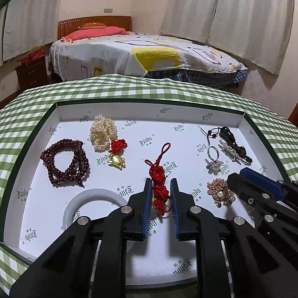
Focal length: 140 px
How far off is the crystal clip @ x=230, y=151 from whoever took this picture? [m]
0.177
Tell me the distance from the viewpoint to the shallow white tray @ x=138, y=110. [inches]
8.0
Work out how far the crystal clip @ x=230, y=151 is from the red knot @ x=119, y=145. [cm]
15.0
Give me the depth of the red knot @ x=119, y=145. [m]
0.163
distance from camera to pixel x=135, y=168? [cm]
15.6
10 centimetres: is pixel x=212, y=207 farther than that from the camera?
yes
